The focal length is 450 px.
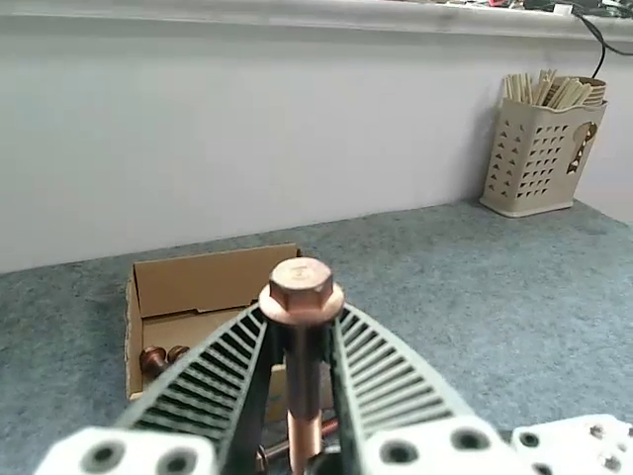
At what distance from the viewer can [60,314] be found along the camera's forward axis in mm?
405

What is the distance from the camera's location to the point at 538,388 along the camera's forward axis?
1.207ft

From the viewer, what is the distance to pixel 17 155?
416mm

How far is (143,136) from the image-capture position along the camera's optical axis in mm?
457

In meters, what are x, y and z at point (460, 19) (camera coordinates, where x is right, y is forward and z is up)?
(0.172, 0.535, 0.260)

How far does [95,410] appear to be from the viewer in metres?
0.320

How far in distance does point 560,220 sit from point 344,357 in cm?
67.2

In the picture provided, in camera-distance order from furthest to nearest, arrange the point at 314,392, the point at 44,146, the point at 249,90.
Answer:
the point at 249,90 > the point at 44,146 > the point at 314,392

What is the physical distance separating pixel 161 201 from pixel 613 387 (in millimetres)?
469

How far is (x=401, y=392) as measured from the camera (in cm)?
8.5

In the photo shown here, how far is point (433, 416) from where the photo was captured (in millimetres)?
79

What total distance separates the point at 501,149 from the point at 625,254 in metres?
0.211

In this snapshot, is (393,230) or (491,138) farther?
(491,138)

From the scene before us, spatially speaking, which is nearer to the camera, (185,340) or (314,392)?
(314,392)

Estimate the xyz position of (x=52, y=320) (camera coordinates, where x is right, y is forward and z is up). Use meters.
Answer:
(-0.234, 0.398, -0.074)

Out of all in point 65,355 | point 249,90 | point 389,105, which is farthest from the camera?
point 389,105

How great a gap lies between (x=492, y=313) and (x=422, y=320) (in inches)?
2.99

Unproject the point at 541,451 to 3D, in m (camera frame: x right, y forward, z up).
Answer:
(0.066, 0.130, -0.063)

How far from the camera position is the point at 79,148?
1.432 ft

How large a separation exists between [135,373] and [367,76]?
0.410 m

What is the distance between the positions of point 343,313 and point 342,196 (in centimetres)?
49.3

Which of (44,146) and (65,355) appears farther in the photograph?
(44,146)

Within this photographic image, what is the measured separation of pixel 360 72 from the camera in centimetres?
53.0
